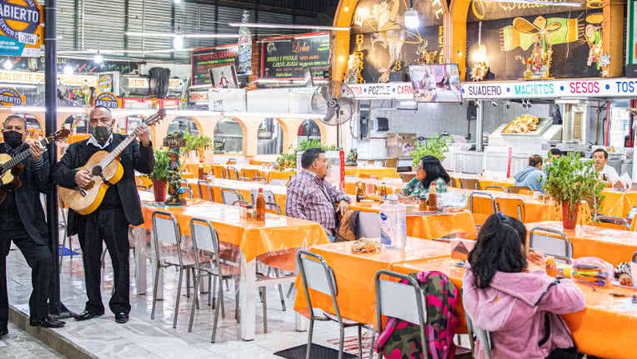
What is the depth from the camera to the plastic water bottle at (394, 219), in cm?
447.3
